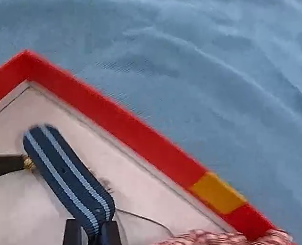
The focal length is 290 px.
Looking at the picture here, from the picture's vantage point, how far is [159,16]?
22.1 centimetres

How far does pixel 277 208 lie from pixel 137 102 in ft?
0.377

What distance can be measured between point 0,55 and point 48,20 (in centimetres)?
4.3

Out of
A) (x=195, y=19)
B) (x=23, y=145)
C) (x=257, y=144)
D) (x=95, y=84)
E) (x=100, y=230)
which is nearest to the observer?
(x=100, y=230)

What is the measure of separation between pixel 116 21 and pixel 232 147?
0.117 m

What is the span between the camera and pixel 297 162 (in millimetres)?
200

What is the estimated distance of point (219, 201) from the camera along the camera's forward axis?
5.50 inches

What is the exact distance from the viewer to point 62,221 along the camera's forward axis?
122mm

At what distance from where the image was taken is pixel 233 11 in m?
0.274

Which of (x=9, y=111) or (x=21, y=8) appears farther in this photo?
(x=21, y=8)

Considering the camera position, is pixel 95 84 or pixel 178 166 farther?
pixel 95 84

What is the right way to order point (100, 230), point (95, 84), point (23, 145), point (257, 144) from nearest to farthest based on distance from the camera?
point (100, 230) < point (23, 145) < point (95, 84) < point (257, 144)

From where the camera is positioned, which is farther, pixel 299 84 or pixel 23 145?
pixel 299 84

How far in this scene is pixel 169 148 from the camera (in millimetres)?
137

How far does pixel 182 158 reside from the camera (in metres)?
0.136

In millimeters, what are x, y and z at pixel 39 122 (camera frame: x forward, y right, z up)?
(144, -58, 0)

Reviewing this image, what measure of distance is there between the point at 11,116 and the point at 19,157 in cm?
2.6

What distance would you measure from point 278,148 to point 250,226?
82 mm

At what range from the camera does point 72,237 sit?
97mm

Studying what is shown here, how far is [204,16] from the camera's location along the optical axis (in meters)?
0.249

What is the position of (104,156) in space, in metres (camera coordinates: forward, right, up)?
(0.146, -0.024, -0.017)

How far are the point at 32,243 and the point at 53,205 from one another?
2.1 cm

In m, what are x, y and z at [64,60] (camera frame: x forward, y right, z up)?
(0.172, -0.052, 0.040)
